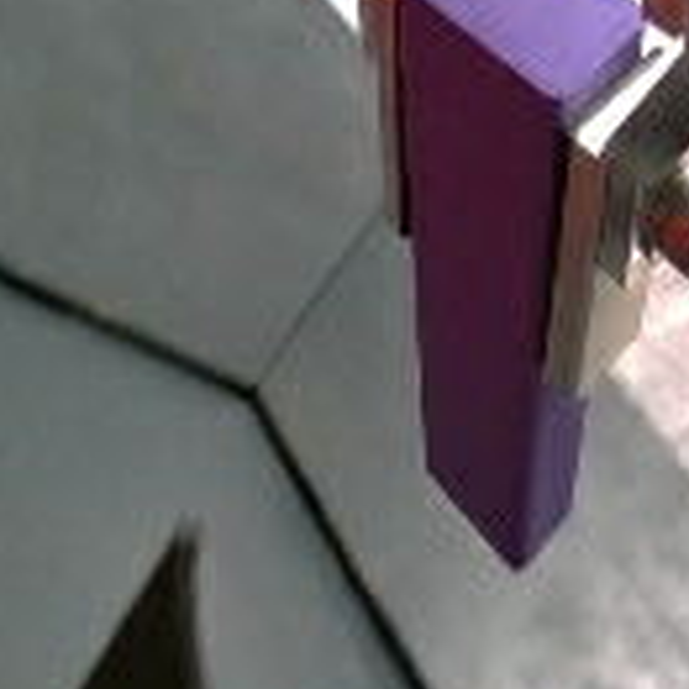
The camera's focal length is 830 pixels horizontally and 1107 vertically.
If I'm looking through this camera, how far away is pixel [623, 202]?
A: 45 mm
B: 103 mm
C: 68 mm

B

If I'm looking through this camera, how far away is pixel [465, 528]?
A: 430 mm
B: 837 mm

A

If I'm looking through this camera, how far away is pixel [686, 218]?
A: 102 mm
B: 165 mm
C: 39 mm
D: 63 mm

A

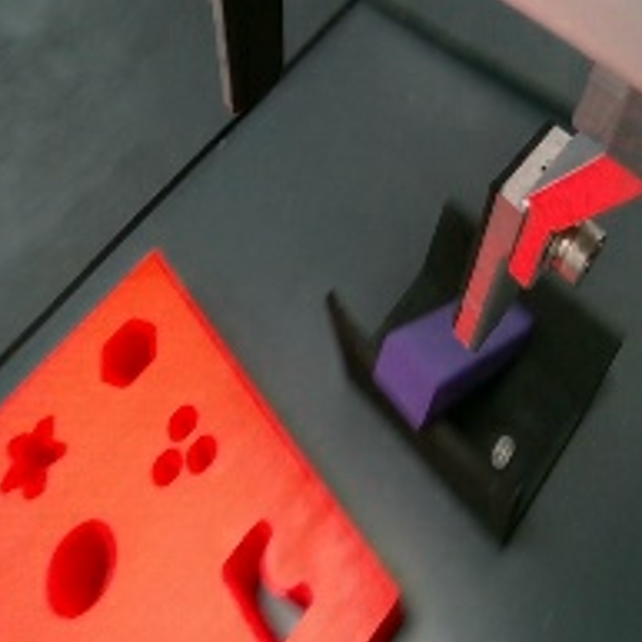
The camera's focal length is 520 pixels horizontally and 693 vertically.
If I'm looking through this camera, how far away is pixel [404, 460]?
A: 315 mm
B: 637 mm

A

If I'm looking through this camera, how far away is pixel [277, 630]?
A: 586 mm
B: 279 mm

B

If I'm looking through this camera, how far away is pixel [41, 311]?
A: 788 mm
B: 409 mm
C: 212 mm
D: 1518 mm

B

